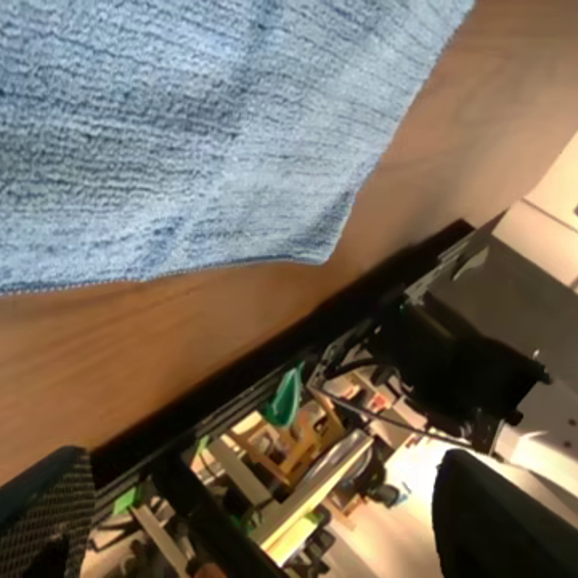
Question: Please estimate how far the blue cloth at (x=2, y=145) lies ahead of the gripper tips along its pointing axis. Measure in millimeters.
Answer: 64 millimeters.

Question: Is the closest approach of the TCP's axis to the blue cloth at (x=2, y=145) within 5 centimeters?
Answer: No.

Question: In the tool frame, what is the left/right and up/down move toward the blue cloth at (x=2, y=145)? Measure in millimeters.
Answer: 65 millimeters to the left, 47 millimeters up.

